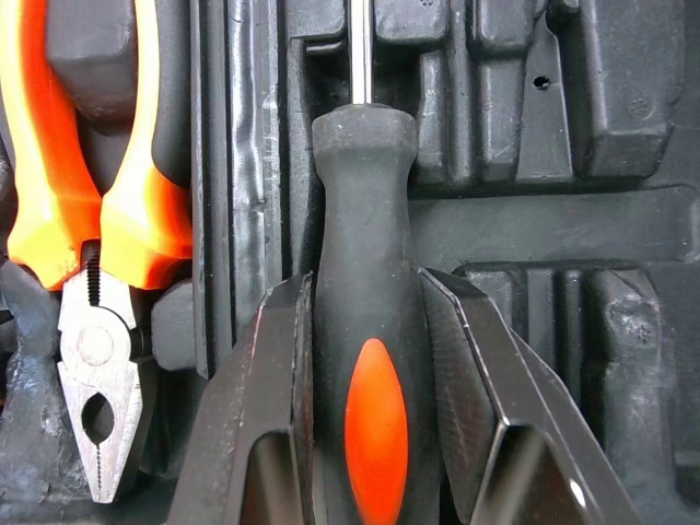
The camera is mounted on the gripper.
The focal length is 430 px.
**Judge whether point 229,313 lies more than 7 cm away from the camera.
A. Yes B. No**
A

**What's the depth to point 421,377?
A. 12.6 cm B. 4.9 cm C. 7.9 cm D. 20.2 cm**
C

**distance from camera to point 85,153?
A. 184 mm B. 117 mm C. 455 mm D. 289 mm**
B

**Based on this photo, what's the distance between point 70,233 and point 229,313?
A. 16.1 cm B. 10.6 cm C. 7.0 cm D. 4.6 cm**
D

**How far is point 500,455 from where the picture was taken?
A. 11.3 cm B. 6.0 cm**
B

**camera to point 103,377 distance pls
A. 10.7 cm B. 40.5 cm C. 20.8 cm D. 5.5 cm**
A

